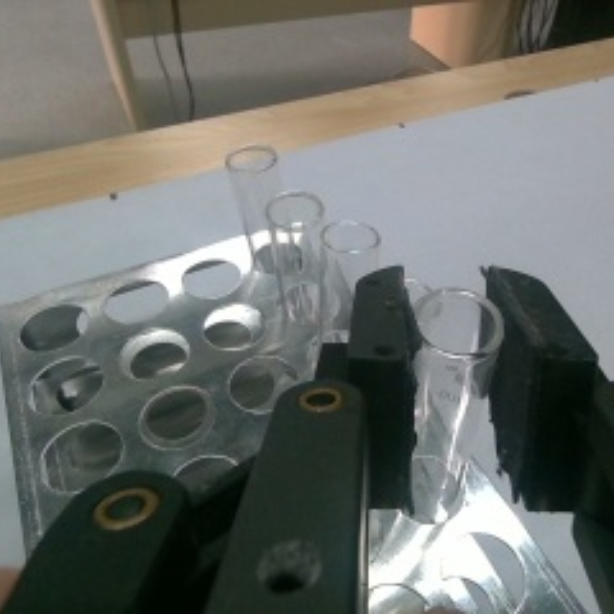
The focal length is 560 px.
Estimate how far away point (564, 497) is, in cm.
8.5
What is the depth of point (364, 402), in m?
0.074
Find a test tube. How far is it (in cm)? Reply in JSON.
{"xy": [251, 159], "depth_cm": 16.1}
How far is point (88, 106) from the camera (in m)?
1.757
